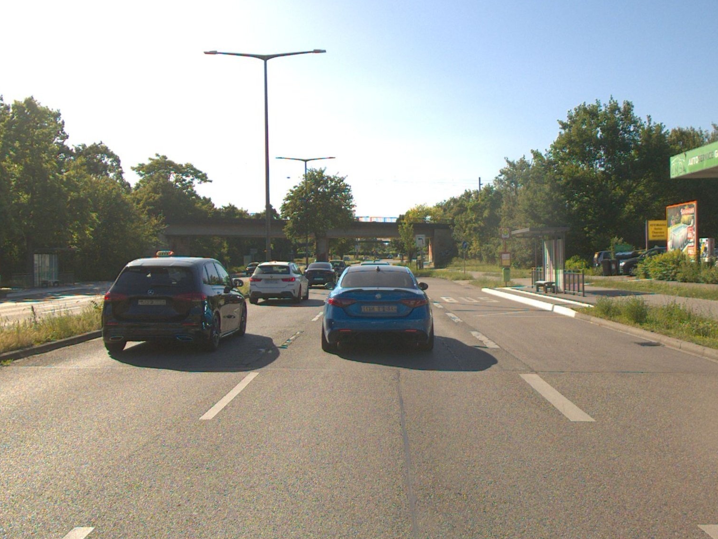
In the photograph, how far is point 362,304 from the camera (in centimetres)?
1178

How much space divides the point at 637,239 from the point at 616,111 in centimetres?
1182

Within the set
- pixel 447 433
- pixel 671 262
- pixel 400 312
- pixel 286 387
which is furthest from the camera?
pixel 671 262

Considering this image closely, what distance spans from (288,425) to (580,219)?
55447 mm

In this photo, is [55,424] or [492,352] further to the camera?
[492,352]

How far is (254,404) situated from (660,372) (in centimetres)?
585

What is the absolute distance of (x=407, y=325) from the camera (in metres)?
11.7

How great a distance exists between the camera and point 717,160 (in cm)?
3369

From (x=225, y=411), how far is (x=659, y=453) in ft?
14.0

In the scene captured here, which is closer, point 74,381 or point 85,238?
point 74,381

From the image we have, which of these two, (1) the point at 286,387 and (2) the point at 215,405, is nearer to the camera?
(2) the point at 215,405

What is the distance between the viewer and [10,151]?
2022 inches

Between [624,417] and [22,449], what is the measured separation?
5618mm

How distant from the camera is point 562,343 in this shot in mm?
14274

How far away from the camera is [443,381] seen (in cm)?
994

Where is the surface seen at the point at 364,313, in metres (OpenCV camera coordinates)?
(0.09, 0.63, 11.57)

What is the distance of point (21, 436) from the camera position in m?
7.00

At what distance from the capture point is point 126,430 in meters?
7.04

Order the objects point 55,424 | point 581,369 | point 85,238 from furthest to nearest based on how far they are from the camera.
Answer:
1. point 85,238
2. point 581,369
3. point 55,424

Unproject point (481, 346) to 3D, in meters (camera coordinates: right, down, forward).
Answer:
(2.21, 1.32, 13.70)

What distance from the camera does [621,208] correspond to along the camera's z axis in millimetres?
58362

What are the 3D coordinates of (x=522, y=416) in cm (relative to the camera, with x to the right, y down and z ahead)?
(167, 143, 776)

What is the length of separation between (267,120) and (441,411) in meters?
34.5
